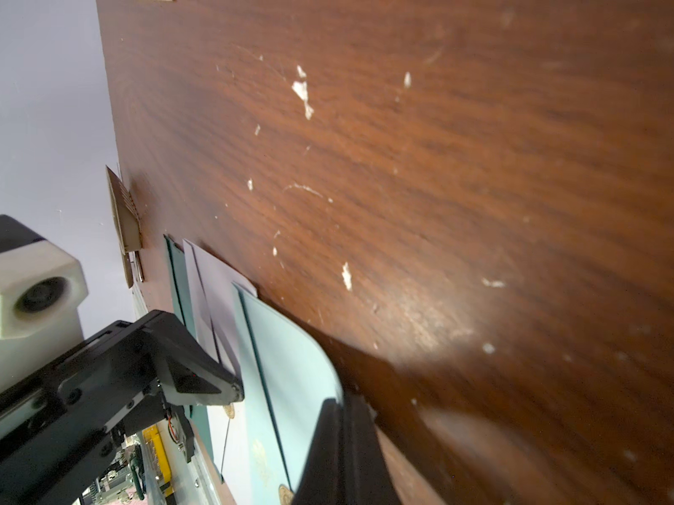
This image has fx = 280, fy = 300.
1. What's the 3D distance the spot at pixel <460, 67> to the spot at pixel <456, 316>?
Measured point to point, the spot at pixel <460, 67> and the spot at pixel <456, 316> are 2.0 in apart.
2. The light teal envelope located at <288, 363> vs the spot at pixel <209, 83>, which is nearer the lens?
Of the light teal envelope located at <288, 363> and the spot at pixel <209, 83>, nearest the camera position is the light teal envelope located at <288, 363>.
